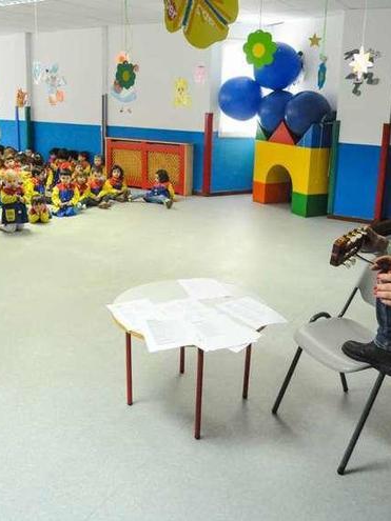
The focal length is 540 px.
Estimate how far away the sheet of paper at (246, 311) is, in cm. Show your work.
Opposite edges: (215, 303), (285, 320)
Physical size: about 33.9 cm
Size in pixels = sqrt((285 - 215)^2 + (320 - 303)^2) = 72 px
Depth = focal length * physical size / size in pixels = 540 * 33.9 / 72 = 254.2 cm
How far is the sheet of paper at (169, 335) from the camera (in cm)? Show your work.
Opposite edges: (144, 337), (195, 332)
Physical size: about 21.4 cm
Size in pixels = sqrt((195 - 144)^2 + (337 - 332)^2) = 51 px
Depth = focal length * physical size / size in pixels = 540 * 21.4 / 51 = 226.6 cm
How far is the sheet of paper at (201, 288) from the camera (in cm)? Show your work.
Opposite edges: (183, 289), (232, 289)
Physical size: about 25.5 cm
Size in pixels = 232 - 183 = 49 px
Depth = focal length * physical size / size in pixels = 540 * 25.5 / 49 = 281.0 cm
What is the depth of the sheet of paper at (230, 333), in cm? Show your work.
Opposite edges: (195, 332), (260, 334)
Physical size: about 27.5 cm
Size in pixels = sqrt((260 - 195)^2 + (334 - 332)^2) = 65 px
Depth = focal length * physical size / size in pixels = 540 * 27.5 / 65 = 228.5 cm
